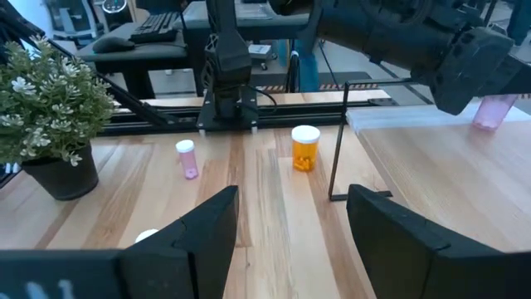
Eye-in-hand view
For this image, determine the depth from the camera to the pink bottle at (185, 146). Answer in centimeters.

roughly 41.5 cm

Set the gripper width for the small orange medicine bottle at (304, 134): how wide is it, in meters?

roughly 0.039 m

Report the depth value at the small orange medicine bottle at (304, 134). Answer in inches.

roughly 17.0 in

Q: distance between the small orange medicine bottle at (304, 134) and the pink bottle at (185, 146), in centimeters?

roughly 18.9 cm

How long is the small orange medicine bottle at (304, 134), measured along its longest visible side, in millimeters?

roughly 76 mm

